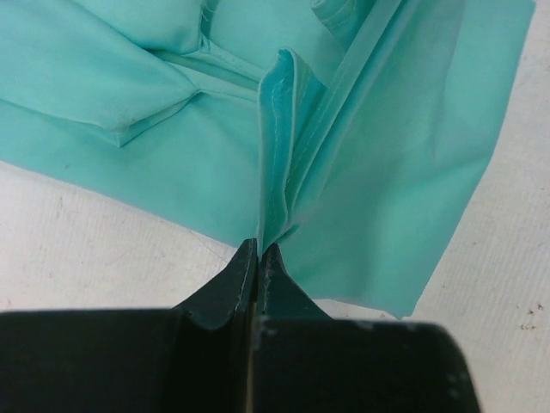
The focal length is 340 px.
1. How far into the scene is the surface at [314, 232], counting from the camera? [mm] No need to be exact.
223 mm
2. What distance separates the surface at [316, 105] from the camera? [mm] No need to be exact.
193 mm
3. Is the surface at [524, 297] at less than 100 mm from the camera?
No
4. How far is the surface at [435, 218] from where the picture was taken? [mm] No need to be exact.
228 mm
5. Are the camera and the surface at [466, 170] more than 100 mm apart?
Yes
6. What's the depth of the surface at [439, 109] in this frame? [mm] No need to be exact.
219 mm
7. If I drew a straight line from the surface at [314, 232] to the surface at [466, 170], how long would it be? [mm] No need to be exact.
111 mm
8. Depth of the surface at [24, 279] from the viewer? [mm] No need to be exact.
249 mm
